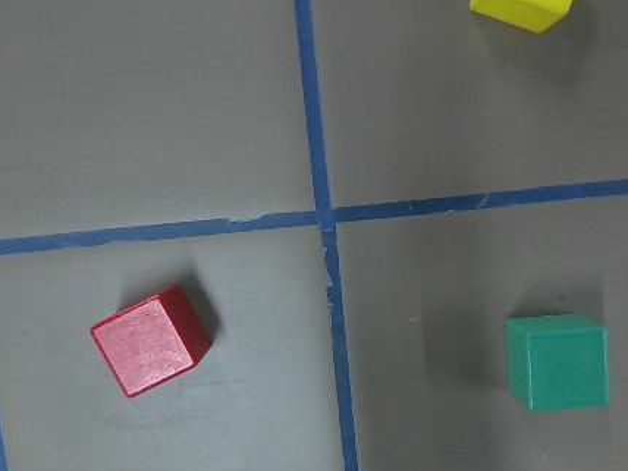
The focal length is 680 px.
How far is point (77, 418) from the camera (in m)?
0.456
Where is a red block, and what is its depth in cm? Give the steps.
Location: (153, 341)
Edges: (109, 363), (197, 319)
Apparent size = √((197 − 109)² + (363 − 319)²) = 98 px
Actual size ≈ 6.1 cm
Depth = focal length × actual size / apparent size = 680 × 6.1 / 98 = 42.3 cm
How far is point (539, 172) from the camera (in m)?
0.428
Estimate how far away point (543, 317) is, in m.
0.437
